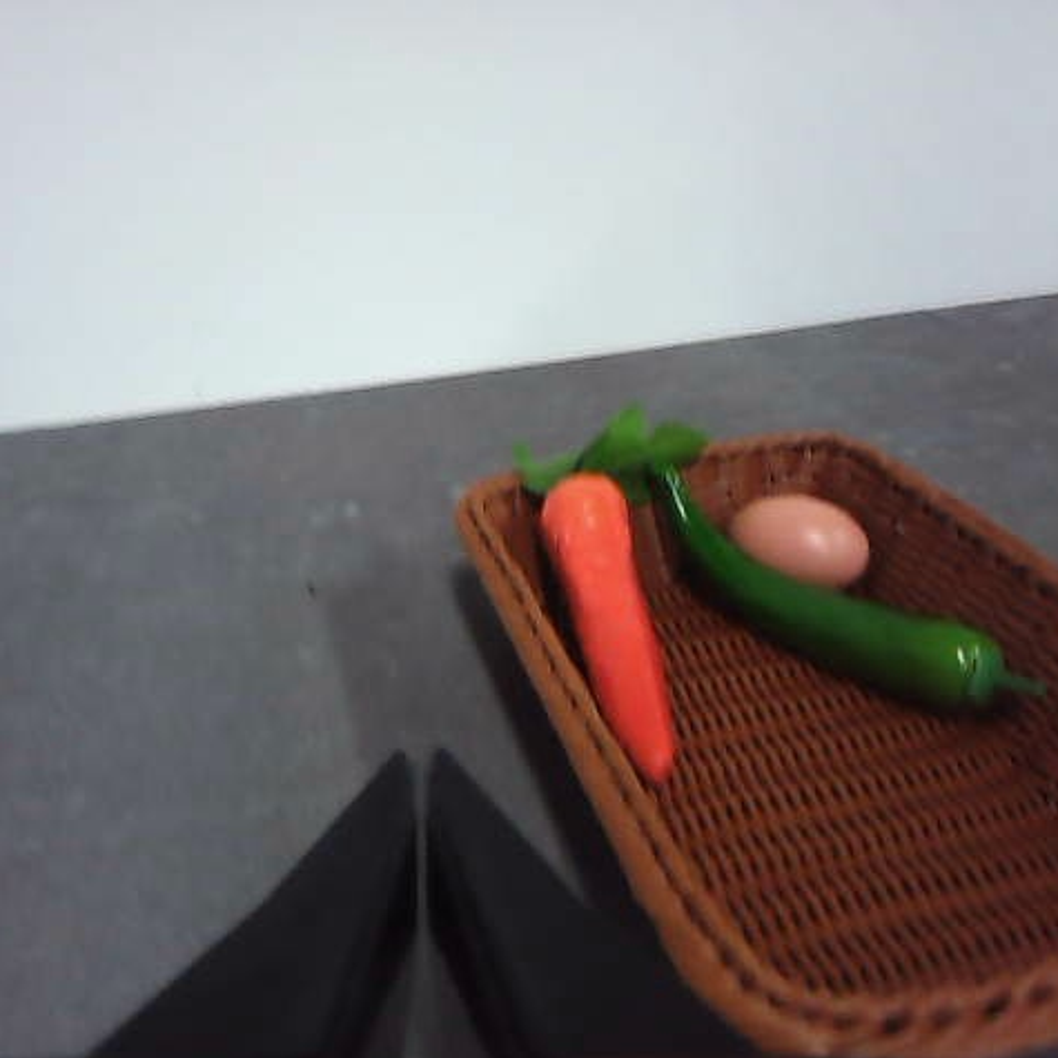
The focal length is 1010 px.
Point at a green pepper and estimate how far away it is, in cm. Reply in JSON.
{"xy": [936, 662], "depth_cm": 35.8}
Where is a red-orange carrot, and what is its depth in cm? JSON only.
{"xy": [586, 506], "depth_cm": 42.0}
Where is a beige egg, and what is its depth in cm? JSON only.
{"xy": [802, 535], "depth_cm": 43.2}
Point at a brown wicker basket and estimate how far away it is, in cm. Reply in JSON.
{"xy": [878, 878], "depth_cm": 31.5}
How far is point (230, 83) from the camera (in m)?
0.67
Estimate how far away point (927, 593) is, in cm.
41.2
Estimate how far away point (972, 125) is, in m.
0.77
